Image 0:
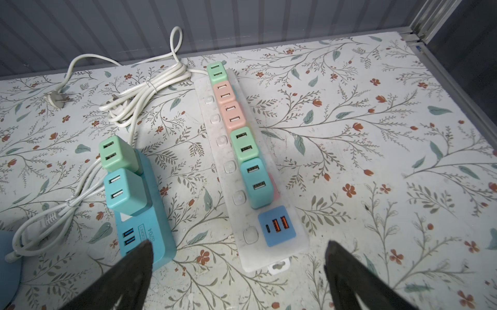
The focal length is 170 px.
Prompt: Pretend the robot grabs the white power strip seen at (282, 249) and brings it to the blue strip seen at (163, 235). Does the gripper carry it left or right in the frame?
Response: left

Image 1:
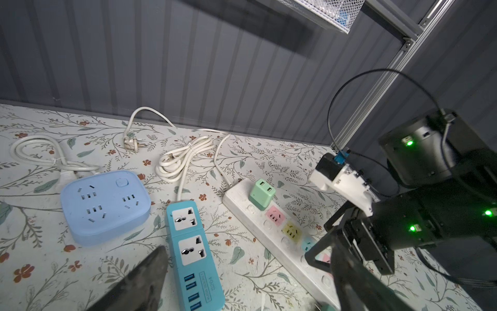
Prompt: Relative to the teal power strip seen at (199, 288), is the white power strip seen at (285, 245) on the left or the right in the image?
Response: right

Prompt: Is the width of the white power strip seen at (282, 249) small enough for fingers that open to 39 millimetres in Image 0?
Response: no

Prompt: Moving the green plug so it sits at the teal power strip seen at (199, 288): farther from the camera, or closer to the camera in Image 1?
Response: closer

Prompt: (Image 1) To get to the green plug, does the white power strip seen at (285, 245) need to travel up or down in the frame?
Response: up

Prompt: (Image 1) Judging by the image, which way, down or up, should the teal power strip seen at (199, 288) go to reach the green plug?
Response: up

